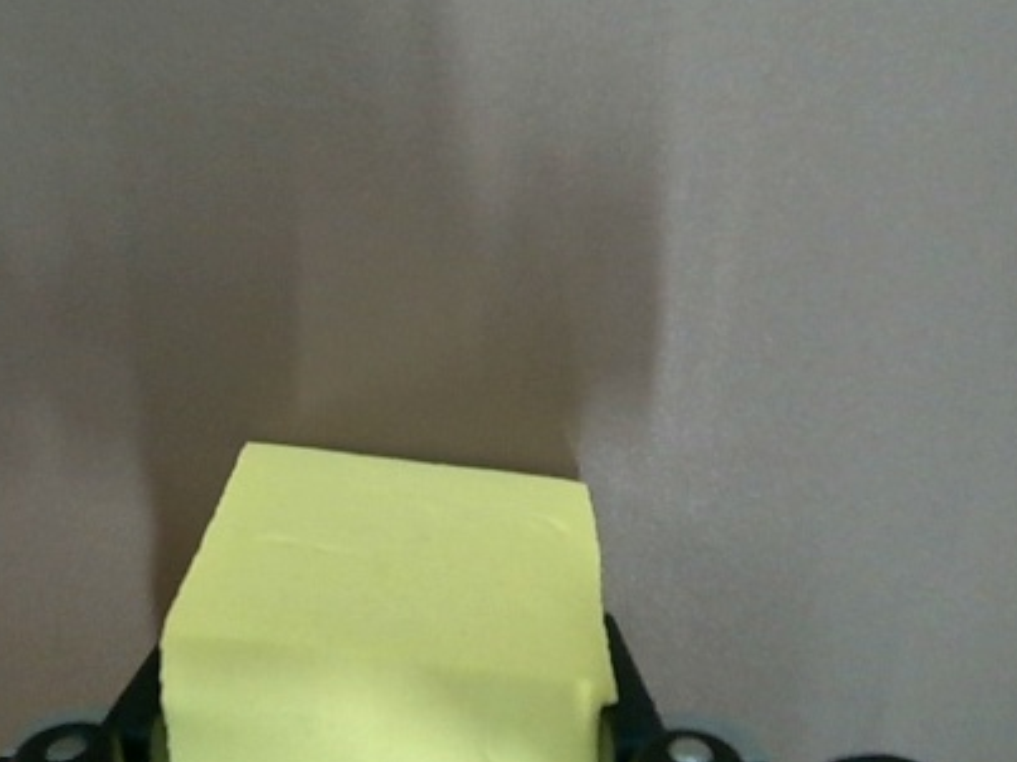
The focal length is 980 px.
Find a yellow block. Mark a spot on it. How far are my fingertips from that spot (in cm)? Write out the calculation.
Where the fingertips would meet: pixel (395, 695), depth ≈ 16.4 cm
Yellow block: pixel (389, 669), depth ≈ 12.1 cm
Ahead = object depth - fingertip depth = 12.1 - 16.4 = -4.3 cm
Right of the fingertips ≈ 0.2 cm
Down from the fingertips ≈ -2.0 cm
Total distance = sqrt(ahead^2 + right^2 + down^2) = sqrt((-4.3)^2 + 0.2^2 + (-2.0)^2) = 4.7 cm
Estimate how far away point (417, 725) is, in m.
0.123
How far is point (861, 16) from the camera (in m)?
0.159
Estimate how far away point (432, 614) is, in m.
0.131
